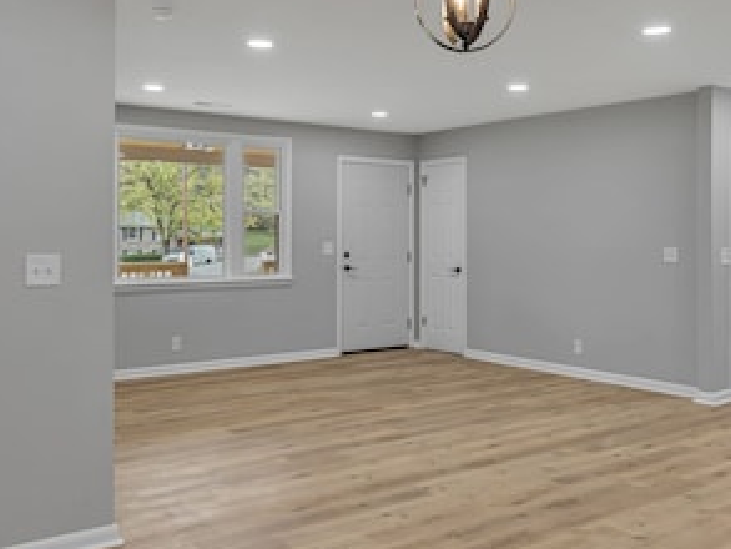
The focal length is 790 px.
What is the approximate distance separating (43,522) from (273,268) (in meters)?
5.12

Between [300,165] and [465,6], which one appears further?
[300,165]

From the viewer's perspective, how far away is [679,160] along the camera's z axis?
6440 millimetres

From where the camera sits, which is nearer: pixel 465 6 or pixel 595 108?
pixel 465 6

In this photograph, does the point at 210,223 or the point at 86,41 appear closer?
the point at 86,41

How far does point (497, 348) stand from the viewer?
321 inches

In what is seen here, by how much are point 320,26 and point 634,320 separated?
156 inches

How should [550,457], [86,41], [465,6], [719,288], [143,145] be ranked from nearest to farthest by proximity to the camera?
[465,6] < [86,41] < [550,457] < [719,288] < [143,145]

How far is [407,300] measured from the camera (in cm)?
914

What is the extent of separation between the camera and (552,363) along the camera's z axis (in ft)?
24.8

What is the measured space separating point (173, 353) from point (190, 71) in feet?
9.37

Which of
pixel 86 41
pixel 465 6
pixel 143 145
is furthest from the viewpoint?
pixel 143 145

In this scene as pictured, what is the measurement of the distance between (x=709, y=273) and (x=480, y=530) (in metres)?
3.55

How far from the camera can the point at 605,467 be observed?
14.7 feet

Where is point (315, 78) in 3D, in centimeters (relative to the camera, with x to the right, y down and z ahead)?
(-37, -145, 585)

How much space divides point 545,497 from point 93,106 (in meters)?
2.80

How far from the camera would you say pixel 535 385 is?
693 cm

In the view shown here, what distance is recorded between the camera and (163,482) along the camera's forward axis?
4.23 m

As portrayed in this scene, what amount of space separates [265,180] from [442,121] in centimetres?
190

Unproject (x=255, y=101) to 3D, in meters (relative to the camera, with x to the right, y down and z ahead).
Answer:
(-0.95, -1.50, 6.84)

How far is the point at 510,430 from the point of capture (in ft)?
17.6

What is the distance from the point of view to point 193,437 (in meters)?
5.17

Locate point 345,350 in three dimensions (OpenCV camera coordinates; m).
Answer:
(-0.21, 0.82, 8.64)
